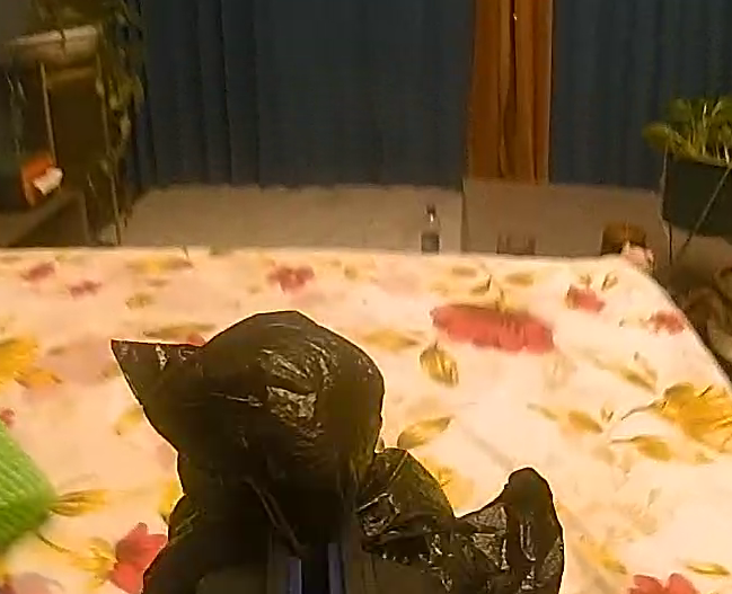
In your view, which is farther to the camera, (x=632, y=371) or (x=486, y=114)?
(x=486, y=114)

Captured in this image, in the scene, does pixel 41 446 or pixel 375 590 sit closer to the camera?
pixel 375 590

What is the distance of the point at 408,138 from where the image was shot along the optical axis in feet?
10.23

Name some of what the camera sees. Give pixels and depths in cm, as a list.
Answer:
- crumpled black plastic bag [282,407]: 10.4 cm

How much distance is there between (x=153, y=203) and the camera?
301.7 cm

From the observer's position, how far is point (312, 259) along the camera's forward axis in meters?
0.54

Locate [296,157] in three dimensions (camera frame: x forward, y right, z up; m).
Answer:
(3.179, -0.317, 0.648)

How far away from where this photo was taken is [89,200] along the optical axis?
2.18m

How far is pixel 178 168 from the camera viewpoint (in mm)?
3228

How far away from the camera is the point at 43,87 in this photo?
194.9cm

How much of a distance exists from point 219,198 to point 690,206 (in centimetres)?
226.7

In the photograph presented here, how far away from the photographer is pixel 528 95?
2.98 metres

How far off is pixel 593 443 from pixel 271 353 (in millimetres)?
261

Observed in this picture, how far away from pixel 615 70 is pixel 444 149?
34.41 inches

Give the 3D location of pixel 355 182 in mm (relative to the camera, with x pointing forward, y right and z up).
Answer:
(3215, -44, 534)

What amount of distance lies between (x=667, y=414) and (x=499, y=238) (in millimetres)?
1147

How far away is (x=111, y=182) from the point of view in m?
2.20
